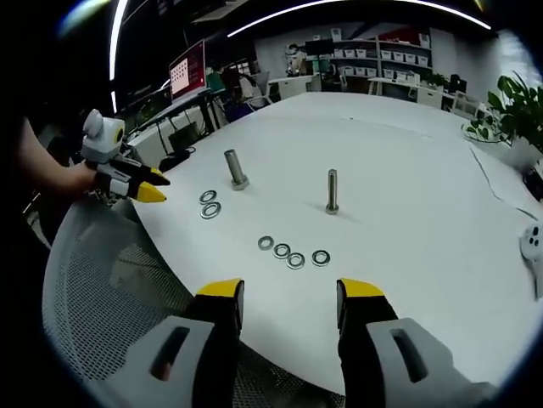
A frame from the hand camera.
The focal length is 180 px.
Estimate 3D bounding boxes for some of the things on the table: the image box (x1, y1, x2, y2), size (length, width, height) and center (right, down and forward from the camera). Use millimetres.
- metal bolt: [326, 169, 339, 214], [14, 7, 60], [74, -11, 206] mm

